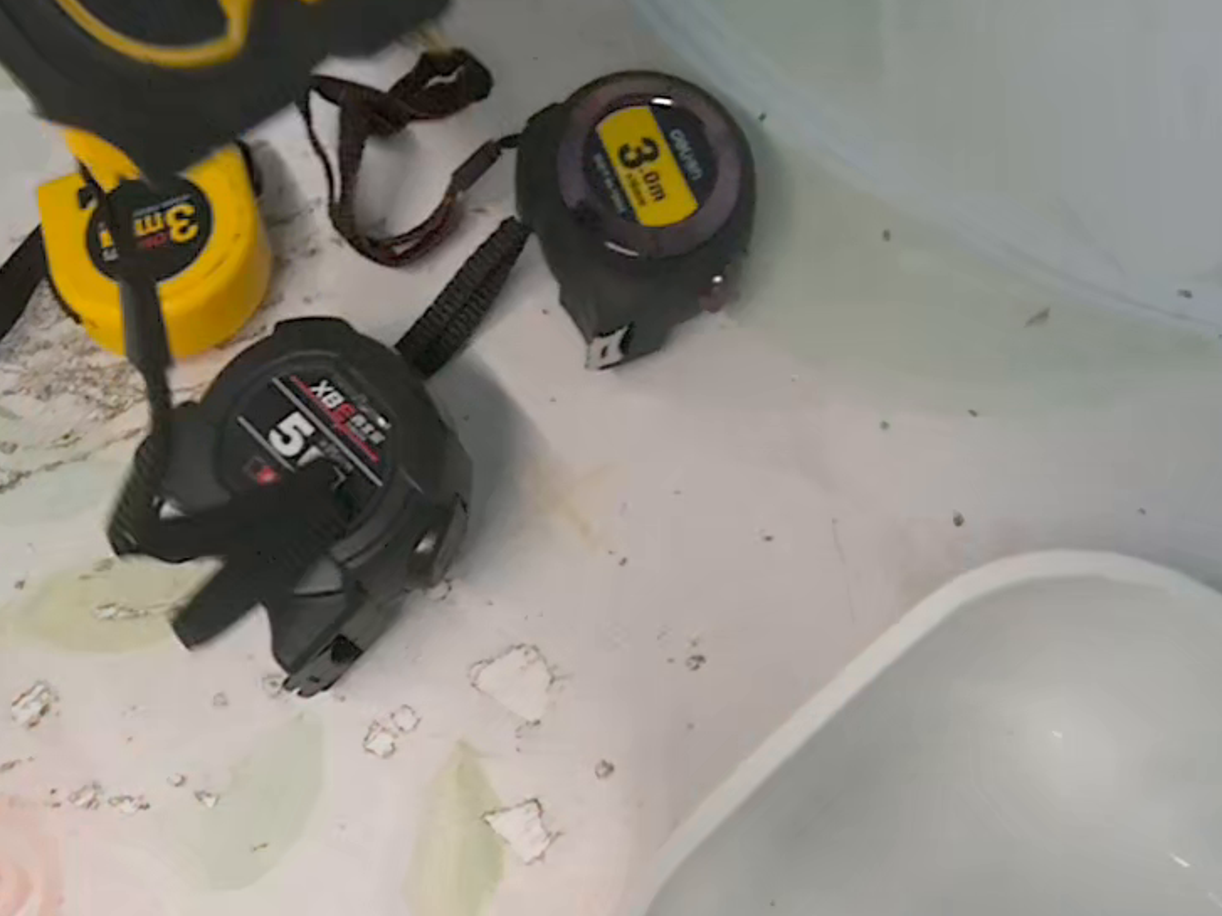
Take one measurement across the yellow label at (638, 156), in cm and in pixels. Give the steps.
True size ~ 3.2 cm
Opposite edges: (616, 112), (673, 223)
Apparent size = sqrt((673 - 616)**2 + (223 - 112)**2) = 125 px
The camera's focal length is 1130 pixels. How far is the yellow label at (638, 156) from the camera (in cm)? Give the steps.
Distance from the camera = focal length * true size / apparent size = 1130 * 3.2 / 125 = 28.9 cm
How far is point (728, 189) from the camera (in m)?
0.29
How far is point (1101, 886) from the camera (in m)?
0.27
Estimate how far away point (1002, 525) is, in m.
0.30
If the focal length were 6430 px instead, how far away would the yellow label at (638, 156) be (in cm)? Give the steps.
Distance from the camera = focal length * true size / apparent size = 6430 * 3.2 / 125 = 164.6 cm
